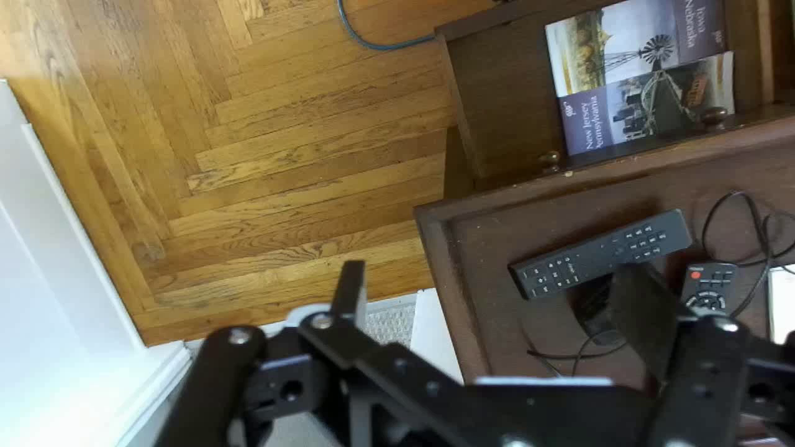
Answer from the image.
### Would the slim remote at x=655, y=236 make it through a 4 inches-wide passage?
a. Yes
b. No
a. Yes

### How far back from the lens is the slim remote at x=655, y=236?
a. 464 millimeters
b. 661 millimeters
a. 464 millimeters

